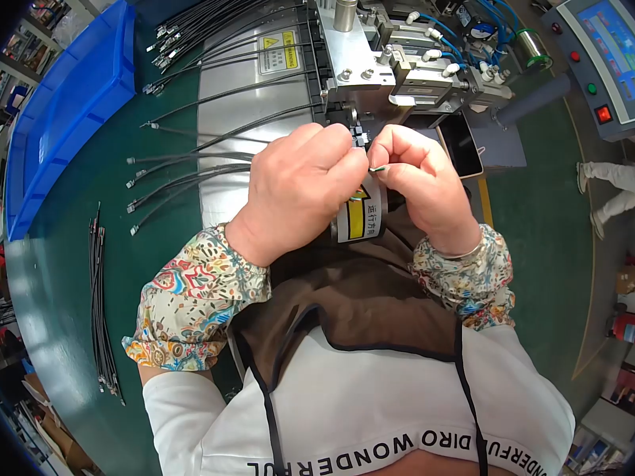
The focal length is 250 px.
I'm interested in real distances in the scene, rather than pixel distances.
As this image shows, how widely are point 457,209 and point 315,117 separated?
187 millimetres

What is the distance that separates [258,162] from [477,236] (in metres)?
0.201

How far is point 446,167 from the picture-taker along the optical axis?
16.7 cm

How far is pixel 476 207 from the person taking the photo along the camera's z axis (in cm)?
112.7

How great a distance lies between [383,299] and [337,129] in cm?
18.7

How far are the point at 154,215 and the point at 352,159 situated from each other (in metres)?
0.297

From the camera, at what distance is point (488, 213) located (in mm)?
1131

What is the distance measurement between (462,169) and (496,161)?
0.233 m

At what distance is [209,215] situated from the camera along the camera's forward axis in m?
0.270

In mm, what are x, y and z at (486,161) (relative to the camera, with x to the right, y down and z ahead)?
(352, -159, 405)

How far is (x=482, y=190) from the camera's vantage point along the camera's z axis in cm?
112.7

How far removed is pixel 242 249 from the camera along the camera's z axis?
0.191m

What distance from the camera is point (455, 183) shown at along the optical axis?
16.6cm

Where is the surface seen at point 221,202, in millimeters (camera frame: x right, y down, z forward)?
(-113, -41, 270)

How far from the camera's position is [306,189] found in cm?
14.8

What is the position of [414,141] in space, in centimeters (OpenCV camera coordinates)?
(7.7, -7.7, 17.4)

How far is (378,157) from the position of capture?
0.613ft
